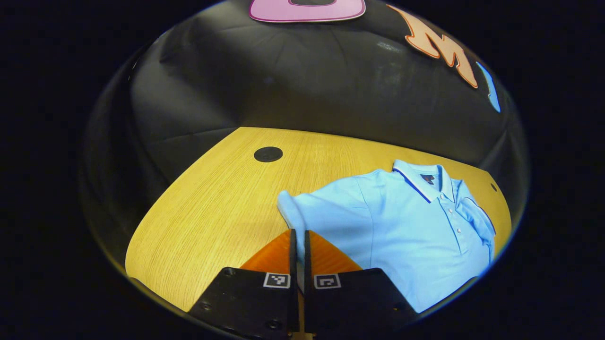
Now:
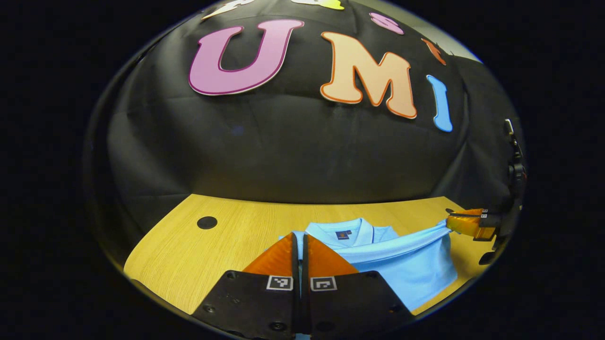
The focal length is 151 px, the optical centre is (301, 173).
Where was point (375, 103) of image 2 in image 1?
[449, 64]
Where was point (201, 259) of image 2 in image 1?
[268, 201]
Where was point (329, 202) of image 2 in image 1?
[402, 147]
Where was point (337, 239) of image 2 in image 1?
[425, 182]
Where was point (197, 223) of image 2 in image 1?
[254, 155]
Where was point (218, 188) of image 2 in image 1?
[281, 117]
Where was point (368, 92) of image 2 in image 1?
[443, 54]
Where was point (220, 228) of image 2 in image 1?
[288, 160]
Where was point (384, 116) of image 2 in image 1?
[456, 77]
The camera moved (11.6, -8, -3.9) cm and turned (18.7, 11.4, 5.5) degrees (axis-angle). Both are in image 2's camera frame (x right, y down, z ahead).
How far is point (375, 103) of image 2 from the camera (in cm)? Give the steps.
Match in image 1: (449, 64)
Lens distortion: too large to triangulate
Depth by eye ≈ 32.3 cm
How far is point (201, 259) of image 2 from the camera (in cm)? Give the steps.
Match in image 1: (268, 201)
Lens distortion: too large to triangulate
Depth by eye ≈ 18.7 cm
